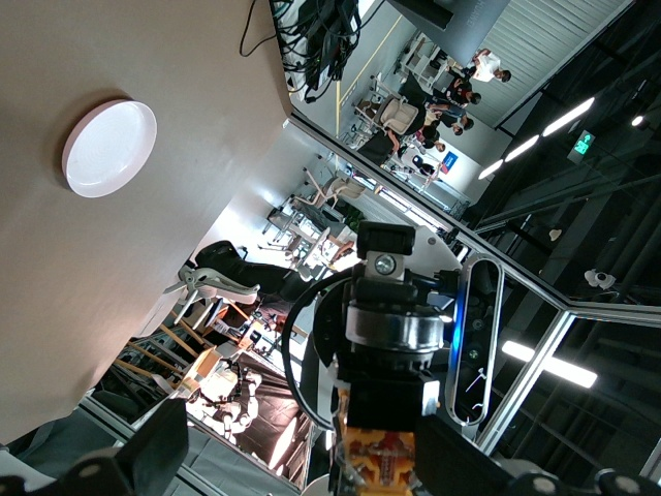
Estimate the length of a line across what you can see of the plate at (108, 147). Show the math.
Real size ≈ 17.5 cm
Edges: (70, 185), (148, 107)
Size in pixels = √((148 − 70)² + (185 − 107)²) = 110 px
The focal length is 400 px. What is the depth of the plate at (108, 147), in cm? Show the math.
Depth = focal length × real size / size in pixels = 400 × 17.5 / 110 = 63.6 cm
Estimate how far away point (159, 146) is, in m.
0.781
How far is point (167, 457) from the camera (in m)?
0.132
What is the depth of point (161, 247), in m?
1.063
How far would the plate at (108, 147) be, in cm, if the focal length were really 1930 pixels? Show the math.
Depth = focal length × real size / size in pixels = 1930 × 17.5 / 110 = 307.0 cm
